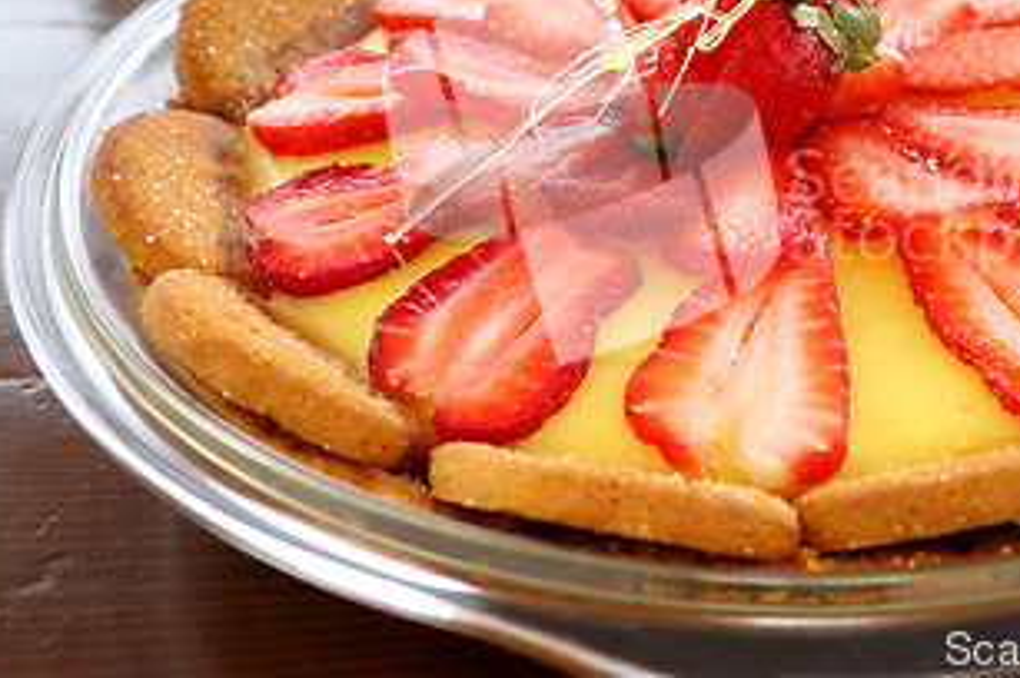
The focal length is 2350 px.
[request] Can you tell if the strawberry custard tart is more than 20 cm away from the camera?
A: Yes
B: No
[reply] A: Yes
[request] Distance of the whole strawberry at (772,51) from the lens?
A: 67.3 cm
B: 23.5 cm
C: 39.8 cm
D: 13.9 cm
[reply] C: 39.8 cm
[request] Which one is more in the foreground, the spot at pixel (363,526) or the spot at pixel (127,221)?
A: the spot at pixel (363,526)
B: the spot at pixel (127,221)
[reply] A: the spot at pixel (363,526)
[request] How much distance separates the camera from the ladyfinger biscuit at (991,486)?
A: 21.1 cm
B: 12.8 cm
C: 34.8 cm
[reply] C: 34.8 cm
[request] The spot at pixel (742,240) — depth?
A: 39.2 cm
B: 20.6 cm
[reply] A: 39.2 cm
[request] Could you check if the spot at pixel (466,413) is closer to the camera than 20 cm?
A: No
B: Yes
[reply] A: No
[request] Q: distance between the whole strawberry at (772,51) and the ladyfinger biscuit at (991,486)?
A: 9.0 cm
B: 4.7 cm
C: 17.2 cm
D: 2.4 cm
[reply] A: 9.0 cm
